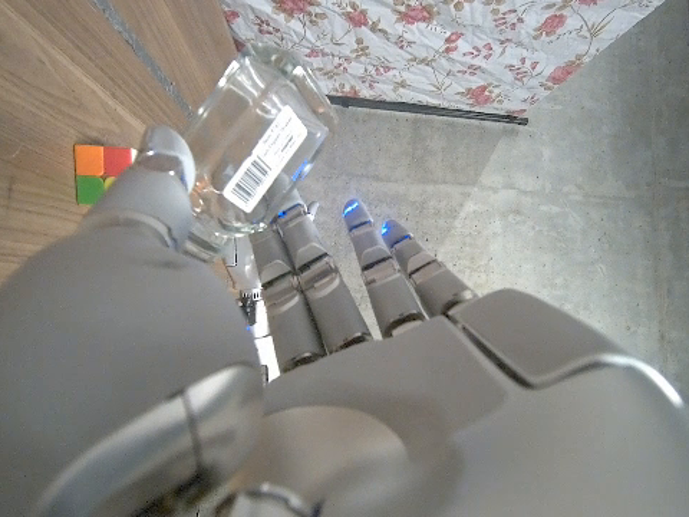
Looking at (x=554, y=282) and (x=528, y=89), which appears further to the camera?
(x=554, y=282)

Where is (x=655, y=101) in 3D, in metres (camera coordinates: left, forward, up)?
(-1.113, 1.159, 0.516)

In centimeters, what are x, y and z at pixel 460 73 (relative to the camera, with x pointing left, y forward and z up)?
(-29.7, 83.5, 43.5)

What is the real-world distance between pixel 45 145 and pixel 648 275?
1.533 m

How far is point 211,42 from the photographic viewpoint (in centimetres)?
59.3

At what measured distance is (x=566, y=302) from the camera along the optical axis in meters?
1.063

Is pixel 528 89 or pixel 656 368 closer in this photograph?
pixel 528 89

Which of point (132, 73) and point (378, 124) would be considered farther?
point (378, 124)

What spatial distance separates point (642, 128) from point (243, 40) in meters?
1.349

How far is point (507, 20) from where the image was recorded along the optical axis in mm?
655

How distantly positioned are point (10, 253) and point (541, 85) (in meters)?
1.079

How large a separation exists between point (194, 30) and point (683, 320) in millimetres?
1597

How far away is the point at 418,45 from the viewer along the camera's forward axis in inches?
28.96

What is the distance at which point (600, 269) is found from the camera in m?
1.085

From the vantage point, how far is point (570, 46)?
717 millimetres

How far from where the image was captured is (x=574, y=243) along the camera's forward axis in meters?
1.086

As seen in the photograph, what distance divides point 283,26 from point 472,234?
76.1 centimetres

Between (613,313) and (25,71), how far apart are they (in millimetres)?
1443

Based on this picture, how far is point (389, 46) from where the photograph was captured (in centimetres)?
74.5

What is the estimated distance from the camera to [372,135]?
1.051m

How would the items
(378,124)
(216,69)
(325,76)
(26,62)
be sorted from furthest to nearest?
(378,124), (325,76), (216,69), (26,62)

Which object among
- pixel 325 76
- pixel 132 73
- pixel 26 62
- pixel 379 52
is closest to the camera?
pixel 26 62

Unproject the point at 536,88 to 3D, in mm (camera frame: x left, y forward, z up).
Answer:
(-520, 880, 424)
